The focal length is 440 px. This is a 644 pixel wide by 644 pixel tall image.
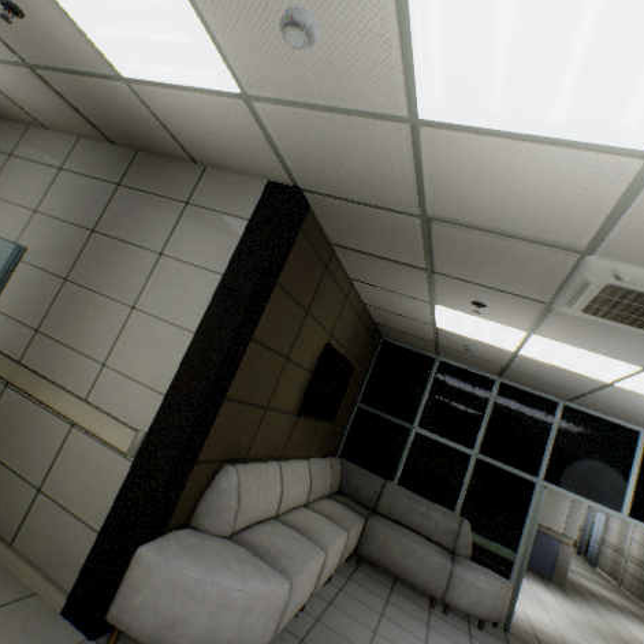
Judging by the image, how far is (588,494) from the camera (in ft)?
22.0

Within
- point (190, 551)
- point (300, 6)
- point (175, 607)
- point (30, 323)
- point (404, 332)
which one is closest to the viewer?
point (300, 6)

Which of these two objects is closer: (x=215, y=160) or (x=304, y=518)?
(x=215, y=160)

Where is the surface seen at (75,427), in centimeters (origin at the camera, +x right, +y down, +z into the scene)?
(-185, 77, 329)

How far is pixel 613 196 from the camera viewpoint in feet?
6.83

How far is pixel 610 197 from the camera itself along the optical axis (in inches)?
82.6

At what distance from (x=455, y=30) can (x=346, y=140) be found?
99cm

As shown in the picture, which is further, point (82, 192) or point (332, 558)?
point (332, 558)

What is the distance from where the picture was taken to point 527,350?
5.20 meters

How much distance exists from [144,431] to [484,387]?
5789 millimetres

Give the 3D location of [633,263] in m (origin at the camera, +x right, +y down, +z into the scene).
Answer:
(1.78, -0.35, 2.57)

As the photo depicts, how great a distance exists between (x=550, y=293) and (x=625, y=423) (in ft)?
15.2

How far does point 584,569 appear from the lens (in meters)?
16.8

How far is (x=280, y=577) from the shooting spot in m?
3.38

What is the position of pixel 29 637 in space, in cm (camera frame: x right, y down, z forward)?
(-170, 181, 263)

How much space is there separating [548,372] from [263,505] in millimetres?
3904

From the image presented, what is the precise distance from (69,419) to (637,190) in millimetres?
3797

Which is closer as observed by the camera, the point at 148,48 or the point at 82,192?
the point at 148,48

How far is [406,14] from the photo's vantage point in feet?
5.05

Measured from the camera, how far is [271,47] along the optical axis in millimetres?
1939

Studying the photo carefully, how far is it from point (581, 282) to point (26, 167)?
5110 millimetres

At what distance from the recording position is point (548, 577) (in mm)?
11607

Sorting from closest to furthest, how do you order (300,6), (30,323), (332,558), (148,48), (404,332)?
(300,6), (148,48), (30,323), (332,558), (404,332)
